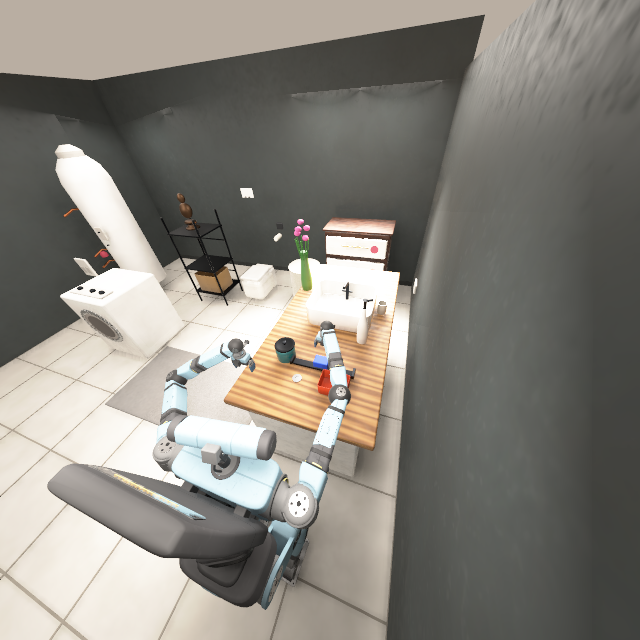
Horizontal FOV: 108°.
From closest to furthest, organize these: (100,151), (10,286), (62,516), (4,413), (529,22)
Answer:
1. (529,22)
2. (62,516)
3. (4,413)
4. (10,286)
5. (100,151)

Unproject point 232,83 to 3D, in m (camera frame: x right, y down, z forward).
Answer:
(-1.051, -2.840, 2.758)

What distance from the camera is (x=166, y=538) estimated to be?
1.333 ft

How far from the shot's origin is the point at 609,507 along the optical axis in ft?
0.924

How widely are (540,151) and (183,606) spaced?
266.9cm

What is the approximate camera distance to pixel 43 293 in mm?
3143

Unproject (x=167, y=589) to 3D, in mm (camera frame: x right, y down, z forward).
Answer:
(-949, 1678, 1430)

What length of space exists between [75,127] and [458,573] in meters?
5.614

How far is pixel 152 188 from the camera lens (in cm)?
409.6

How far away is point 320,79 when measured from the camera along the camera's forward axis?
2492 mm

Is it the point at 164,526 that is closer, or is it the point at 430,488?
the point at 164,526

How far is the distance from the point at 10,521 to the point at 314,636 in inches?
92.73

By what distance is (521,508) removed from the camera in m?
0.427

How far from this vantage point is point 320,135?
2814 millimetres

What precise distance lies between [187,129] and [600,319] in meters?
4.595

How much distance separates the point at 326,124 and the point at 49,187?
3.702 m

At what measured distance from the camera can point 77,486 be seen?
0.474 m

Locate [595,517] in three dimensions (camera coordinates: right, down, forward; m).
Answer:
(0.355, 0.254, 0.296)

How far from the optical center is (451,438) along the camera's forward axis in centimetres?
83.4

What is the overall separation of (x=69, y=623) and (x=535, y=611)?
2.457m

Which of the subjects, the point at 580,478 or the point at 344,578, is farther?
the point at 344,578

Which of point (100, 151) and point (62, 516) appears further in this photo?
point (100, 151)

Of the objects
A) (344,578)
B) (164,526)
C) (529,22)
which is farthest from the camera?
(344,578)
